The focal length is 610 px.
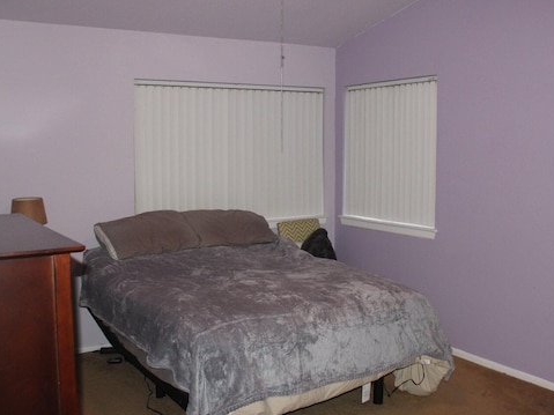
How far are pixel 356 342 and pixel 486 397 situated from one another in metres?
1.05

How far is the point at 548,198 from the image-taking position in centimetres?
355

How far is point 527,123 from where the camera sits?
3.65 meters

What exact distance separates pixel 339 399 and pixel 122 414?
1.20 m

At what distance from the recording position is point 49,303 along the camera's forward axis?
1471mm

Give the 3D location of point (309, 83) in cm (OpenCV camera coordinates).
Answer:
(28, -105, 516)

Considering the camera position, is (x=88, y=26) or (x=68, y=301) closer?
(x=68, y=301)

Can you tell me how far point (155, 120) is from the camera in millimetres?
4550

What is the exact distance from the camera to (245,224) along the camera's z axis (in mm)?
4472

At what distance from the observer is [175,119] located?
4.63 metres

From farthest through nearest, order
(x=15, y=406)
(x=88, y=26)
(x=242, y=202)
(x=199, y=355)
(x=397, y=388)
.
(x=242, y=202), (x=88, y=26), (x=397, y=388), (x=199, y=355), (x=15, y=406)

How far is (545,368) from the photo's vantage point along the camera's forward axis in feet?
11.9

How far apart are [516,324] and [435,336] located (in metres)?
0.83

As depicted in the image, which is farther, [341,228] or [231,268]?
[341,228]

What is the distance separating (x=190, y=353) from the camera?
8.64 feet

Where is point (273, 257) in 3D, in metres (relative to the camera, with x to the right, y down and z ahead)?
(-0.02, 0.34, 4.17)

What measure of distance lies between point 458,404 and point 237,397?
1434mm

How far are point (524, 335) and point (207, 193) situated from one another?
2.51 meters

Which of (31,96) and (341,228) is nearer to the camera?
(31,96)

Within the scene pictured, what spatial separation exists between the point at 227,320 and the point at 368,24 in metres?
2.96

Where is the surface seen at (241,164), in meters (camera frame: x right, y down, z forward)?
(-0.29, -0.35, 4.95)

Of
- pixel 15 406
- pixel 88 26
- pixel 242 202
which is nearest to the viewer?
pixel 15 406

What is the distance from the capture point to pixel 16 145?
158 inches
